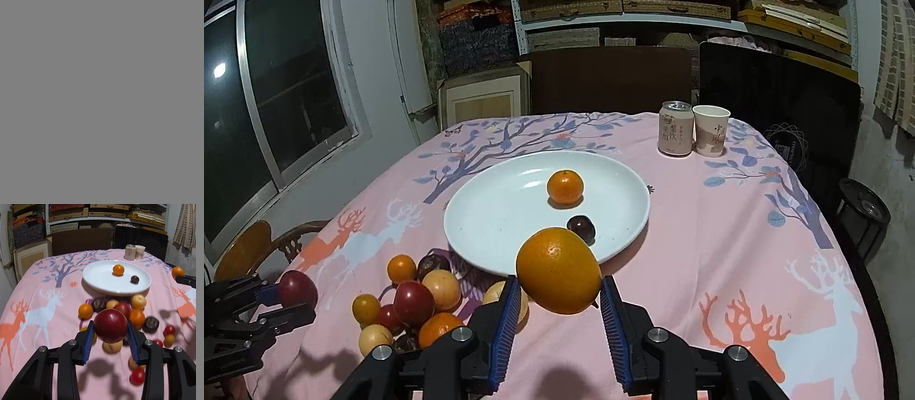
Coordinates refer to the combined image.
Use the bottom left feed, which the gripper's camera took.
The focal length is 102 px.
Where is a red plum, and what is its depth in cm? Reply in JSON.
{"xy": [110, 326], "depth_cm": 9.6}
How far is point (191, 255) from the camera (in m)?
1.106
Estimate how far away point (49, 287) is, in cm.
33.8
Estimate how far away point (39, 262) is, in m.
0.526
